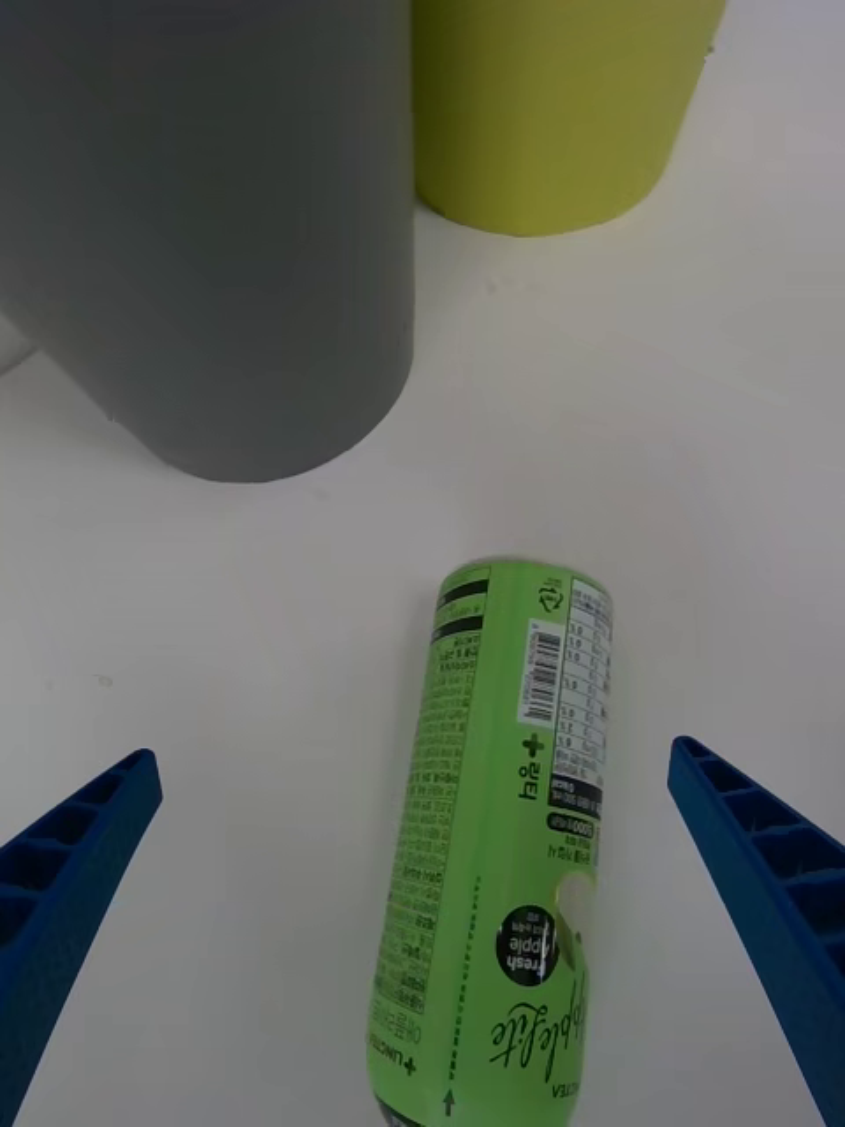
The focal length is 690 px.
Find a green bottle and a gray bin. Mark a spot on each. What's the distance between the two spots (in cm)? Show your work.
Green bottle: at (483, 979), depth ~ 18.3 cm
Gray bin: at (229, 240), depth ~ 19.9 cm
Offset in the image plane ~ 21.7 cm
Depth offset = 19.9 - 18.3 = 1.6 cm
Distance = sqrt(offset in the image plane**2 + depth offset**2) = sqrt(21.7**2 + 1.6**2) = 21.8 cm
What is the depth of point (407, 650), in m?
0.287
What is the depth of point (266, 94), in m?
0.169
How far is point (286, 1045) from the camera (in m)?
0.233
